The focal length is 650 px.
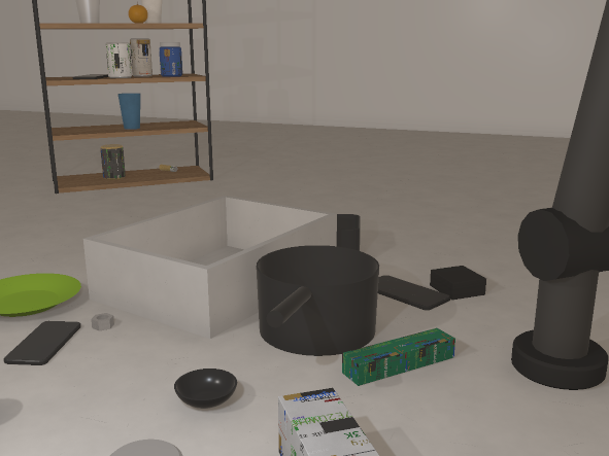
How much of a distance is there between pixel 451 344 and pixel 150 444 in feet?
1.56

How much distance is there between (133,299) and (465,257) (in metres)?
0.72

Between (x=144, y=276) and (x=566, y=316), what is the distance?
0.67 meters

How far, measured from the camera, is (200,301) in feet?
3.41

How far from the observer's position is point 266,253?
1144mm

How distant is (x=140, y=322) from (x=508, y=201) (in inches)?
48.44

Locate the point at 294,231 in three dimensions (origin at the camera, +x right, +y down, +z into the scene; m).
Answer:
(-0.020, 0.006, 1.216)

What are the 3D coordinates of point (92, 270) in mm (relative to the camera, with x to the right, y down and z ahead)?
(-390, 78, 1180)

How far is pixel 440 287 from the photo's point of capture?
1.24 m

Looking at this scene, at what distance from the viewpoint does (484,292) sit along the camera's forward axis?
1226 millimetres

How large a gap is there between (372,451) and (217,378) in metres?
0.32

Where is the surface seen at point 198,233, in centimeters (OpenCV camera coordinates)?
(-23.3, 1.1, 141.7)

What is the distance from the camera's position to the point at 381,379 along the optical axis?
926 millimetres

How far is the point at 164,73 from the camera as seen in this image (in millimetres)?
2106

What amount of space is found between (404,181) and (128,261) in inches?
49.99

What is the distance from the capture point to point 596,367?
0.89 meters

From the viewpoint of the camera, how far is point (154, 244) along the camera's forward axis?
130.8 centimetres

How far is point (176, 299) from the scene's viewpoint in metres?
1.07
